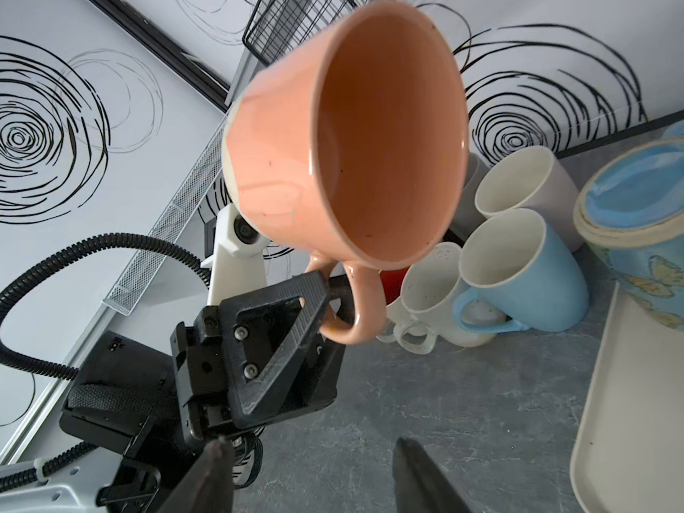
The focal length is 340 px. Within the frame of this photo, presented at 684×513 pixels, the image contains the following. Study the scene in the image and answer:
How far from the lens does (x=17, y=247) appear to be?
0.56 m

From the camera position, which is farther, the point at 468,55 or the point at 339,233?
the point at 468,55

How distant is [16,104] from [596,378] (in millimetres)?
932

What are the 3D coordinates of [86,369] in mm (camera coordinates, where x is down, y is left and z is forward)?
(70, 169, 204)

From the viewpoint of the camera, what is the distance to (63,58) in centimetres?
61.8

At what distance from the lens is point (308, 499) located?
0.48 m

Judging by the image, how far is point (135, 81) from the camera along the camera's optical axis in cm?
67.9

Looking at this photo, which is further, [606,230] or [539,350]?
[539,350]

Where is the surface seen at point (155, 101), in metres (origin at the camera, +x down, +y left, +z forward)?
(-0.312, 0.405, 0.696)

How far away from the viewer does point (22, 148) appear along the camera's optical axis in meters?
0.57

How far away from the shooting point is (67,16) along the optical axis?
2.054ft

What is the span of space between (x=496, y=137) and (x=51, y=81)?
32.11 inches

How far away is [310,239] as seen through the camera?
0.431 feet

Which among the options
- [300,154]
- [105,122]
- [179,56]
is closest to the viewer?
[300,154]

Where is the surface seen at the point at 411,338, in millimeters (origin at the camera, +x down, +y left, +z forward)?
(113, -98, 497)

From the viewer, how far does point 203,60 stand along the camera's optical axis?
71.4 cm

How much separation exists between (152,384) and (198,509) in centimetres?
19.3

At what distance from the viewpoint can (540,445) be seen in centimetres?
30.7

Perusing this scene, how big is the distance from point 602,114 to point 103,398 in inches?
23.62

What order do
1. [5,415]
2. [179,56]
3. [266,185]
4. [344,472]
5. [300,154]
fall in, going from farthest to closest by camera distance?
[179,56] > [5,415] > [344,472] > [266,185] > [300,154]

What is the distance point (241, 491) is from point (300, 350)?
630mm

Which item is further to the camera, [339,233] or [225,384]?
[225,384]

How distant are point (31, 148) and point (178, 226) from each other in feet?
0.94
